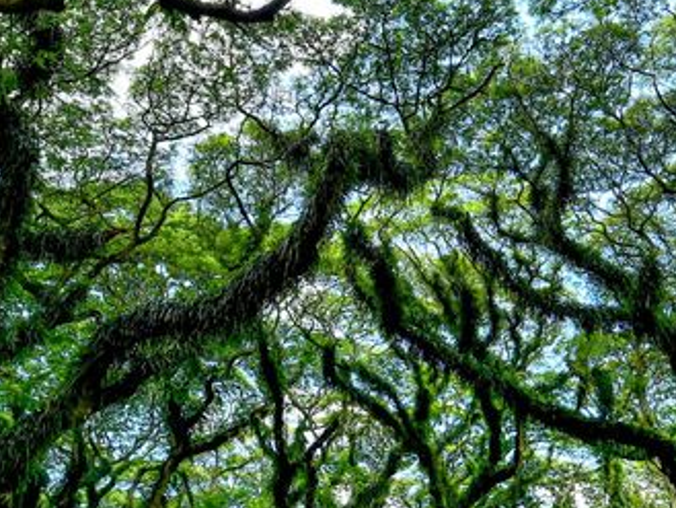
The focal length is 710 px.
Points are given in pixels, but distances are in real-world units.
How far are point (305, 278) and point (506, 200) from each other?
5.04m

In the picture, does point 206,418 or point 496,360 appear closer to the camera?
point 496,360

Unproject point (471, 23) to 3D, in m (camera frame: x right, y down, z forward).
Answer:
(1.92, -3.23, 10.05)

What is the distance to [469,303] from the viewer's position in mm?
12210

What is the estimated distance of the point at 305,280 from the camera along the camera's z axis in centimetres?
1007

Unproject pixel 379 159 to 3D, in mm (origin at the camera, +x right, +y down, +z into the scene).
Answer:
(587, -1270, 9664)

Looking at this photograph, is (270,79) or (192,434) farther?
(192,434)

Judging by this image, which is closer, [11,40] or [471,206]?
[11,40]

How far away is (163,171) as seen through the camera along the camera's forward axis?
12.0 meters

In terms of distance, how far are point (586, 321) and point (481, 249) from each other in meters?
2.03

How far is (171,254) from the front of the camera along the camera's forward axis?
12161mm

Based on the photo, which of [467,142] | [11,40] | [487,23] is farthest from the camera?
[467,142]

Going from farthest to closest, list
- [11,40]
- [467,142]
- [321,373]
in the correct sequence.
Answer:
[321,373]
[467,142]
[11,40]

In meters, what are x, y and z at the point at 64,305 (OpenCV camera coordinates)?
(-3.82, 0.74, 10.18)

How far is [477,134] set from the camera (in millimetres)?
12041

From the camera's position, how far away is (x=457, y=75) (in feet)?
36.0

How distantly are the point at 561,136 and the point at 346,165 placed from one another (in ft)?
14.6

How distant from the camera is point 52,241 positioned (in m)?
10.6

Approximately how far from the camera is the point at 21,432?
8.12 meters

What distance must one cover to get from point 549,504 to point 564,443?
12.5 ft

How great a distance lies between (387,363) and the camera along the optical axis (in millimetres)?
15543

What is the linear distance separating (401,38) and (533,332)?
7.37 meters

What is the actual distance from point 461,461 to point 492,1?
12.2 metres
